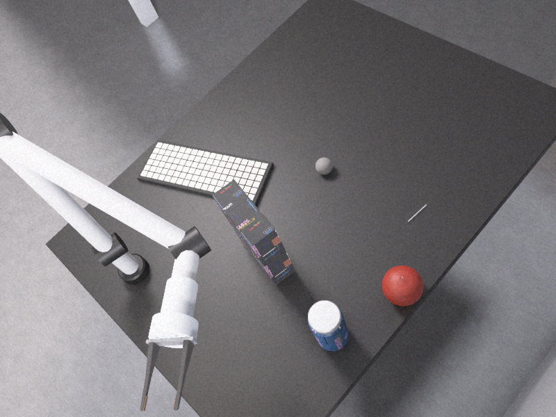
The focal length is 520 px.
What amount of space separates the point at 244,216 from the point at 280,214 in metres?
0.247

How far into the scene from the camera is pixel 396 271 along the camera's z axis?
3.532 ft

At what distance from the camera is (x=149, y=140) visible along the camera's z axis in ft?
8.368

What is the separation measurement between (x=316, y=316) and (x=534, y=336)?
43.70 inches

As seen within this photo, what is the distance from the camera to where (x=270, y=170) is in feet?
4.407

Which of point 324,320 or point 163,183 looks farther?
point 163,183

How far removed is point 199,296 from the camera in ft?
4.024

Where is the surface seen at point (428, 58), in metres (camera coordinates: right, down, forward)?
(0.410, -0.410, 1.424)

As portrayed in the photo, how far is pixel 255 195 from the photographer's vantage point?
1312 millimetres

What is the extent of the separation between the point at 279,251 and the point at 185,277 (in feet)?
0.880

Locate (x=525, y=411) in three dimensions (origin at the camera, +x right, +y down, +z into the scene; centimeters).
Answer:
(48.6, 40.0, 102.9)

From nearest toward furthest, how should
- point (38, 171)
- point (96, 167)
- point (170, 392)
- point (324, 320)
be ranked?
point (38, 171), point (324, 320), point (170, 392), point (96, 167)

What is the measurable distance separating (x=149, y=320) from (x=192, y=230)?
0.399 m

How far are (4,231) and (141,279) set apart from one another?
1.541 meters

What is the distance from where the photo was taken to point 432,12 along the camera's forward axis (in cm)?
255.8

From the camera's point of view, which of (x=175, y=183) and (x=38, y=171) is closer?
(x=38, y=171)

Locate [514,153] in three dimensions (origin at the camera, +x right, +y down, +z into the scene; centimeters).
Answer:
(55.6, -12.8, 122.9)

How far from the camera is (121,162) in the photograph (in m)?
2.522

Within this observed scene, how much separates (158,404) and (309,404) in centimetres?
104.3

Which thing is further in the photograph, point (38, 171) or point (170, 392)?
point (170, 392)

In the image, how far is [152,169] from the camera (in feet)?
4.659

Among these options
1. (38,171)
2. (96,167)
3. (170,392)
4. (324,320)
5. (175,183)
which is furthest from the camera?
(96,167)

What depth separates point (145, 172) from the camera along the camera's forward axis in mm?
1422
